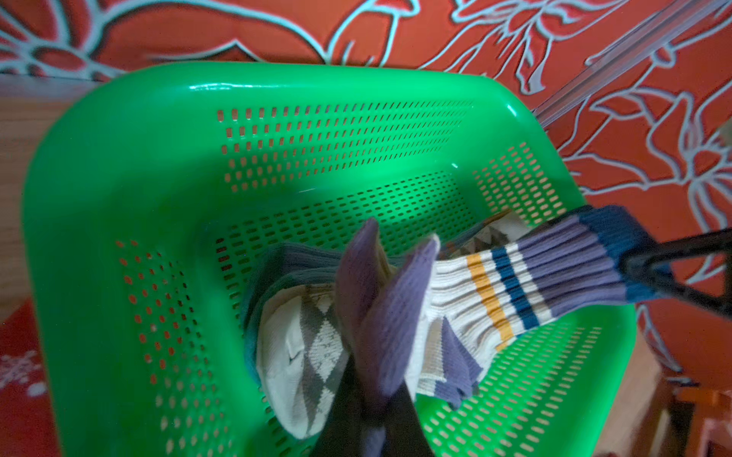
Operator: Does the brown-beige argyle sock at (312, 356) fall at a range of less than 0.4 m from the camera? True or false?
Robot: True.
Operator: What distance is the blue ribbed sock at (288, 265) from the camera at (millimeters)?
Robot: 188 mm, roughly.
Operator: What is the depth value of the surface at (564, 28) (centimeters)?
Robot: Approximately 34 cm.
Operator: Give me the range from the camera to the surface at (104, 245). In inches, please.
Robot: Estimated at 4 in.
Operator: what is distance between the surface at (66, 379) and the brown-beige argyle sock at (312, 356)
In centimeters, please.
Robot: Estimated: 10 cm.
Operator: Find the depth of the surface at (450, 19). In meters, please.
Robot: Depth: 0.27 m.
